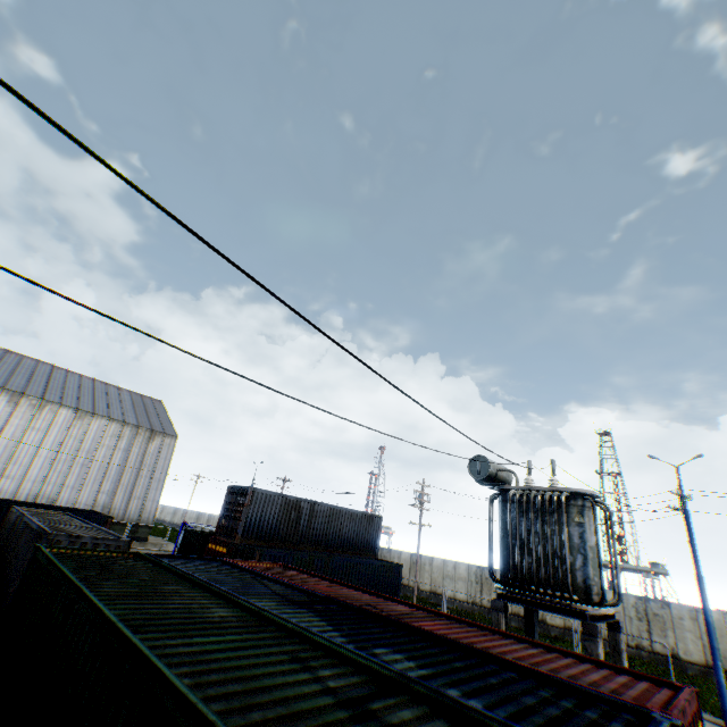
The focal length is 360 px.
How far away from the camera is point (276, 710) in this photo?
11.2ft

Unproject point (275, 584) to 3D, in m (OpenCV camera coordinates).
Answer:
(-2.41, 6.04, 9.95)

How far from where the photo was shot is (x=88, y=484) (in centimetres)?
3456

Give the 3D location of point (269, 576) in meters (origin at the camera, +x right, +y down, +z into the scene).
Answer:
(-2.68, 6.10, 10.41)

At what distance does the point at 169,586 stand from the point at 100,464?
3617cm

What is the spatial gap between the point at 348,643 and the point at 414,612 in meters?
4.14

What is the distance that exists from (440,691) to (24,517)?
809 inches

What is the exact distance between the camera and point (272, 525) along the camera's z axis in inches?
862

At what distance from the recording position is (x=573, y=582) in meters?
9.34

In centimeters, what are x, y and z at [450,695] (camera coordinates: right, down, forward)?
(98, 376, 411)

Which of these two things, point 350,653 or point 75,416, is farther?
point 75,416

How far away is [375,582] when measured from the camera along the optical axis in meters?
23.7

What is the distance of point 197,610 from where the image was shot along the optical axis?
6223 millimetres

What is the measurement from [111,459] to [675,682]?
43581 millimetres

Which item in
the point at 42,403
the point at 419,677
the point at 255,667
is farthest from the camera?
the point at 42,403

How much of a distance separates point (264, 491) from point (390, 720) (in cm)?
1983

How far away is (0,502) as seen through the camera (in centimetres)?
2084

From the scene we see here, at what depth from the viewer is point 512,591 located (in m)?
10.0

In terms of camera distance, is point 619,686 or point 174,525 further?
point 174,525

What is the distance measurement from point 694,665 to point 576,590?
69.4 feet

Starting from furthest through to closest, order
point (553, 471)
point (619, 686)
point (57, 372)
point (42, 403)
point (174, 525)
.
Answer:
1. point (174, 525)
2. point (57, 372)
3. point (42, 403)
4. point (553, 471)
5. point (619, 686)

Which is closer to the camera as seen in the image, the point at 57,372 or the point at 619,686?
the point at 619,686

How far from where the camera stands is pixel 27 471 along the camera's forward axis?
31.8 meters
